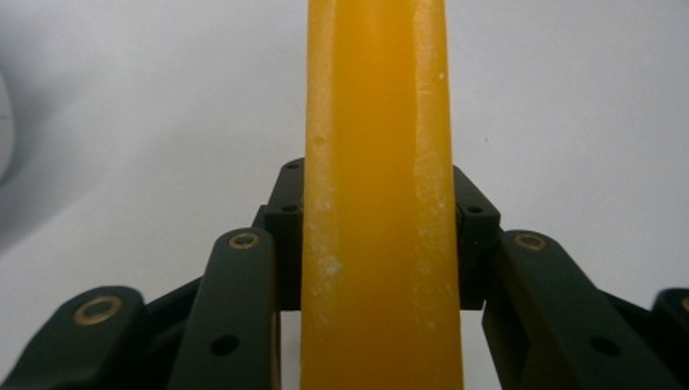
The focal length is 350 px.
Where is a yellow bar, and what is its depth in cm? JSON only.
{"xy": [381, 343], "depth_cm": 6.8}
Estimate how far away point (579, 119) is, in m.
0.206
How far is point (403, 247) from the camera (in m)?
0.072
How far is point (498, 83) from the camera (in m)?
0.205
